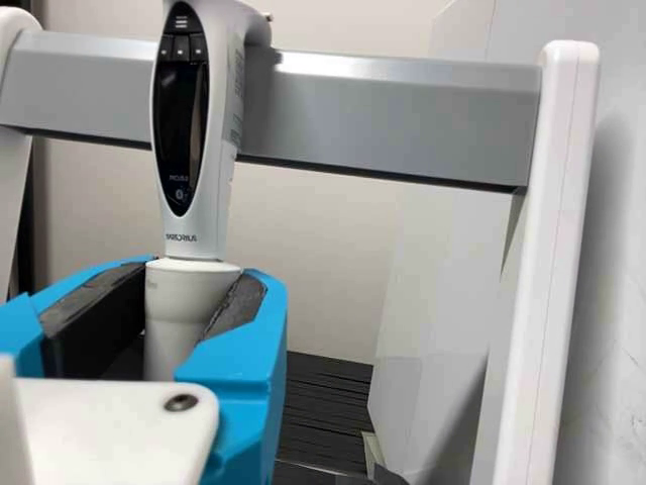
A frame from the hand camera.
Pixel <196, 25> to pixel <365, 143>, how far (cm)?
7.8 centimeters.
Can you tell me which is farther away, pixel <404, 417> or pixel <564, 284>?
Pixel <404, 417>.
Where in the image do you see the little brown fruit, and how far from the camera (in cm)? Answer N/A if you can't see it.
N/A
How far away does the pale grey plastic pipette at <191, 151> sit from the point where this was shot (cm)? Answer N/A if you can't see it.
16.4 centimeters.
